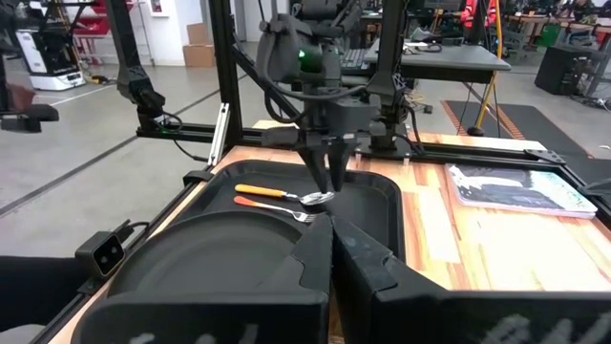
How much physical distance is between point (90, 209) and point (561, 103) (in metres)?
4.86

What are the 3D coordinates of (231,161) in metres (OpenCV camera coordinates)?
(-0.160, -0.025, 0.696)

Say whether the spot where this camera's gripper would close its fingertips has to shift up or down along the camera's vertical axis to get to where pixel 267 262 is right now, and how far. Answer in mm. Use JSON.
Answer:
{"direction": "down", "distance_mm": 102}

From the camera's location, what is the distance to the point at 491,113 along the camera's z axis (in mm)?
3385

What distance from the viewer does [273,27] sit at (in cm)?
34.9

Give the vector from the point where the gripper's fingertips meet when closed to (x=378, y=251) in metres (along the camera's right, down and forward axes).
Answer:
(0.008, 0.001, -0.034)

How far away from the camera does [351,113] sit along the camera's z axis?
1.263 feet

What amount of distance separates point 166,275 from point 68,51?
503.4cm

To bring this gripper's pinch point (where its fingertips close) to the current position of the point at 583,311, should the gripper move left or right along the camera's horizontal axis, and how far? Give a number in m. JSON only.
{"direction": "right", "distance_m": 0.021}

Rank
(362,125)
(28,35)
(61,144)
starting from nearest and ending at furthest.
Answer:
(362,125)
(61,144)
(28,35)

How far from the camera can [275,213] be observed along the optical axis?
0.53m

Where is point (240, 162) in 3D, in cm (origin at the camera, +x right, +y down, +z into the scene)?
(-13.1, -2.1, 64.7)

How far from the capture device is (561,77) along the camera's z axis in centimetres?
377.7

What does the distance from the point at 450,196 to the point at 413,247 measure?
16.9 centimetres

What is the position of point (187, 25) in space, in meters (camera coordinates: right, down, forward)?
(-1.912, -2.454, 5.090)

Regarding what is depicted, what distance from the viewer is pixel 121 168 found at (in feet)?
7.82

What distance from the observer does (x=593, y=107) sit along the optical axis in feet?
11.57

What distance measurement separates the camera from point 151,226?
49.0cm

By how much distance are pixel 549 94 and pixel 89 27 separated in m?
6.52

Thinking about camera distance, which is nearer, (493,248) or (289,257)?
(289,257)

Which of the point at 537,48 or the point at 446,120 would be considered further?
the point at 537,48

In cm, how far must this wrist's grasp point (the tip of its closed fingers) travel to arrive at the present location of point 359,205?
44.8

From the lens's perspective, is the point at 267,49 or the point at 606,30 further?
the point at 606,30

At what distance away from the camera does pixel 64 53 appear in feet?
13.22

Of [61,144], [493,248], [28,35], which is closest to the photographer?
[493,248]

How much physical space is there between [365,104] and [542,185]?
1.480 ft

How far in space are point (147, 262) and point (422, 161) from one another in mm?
567
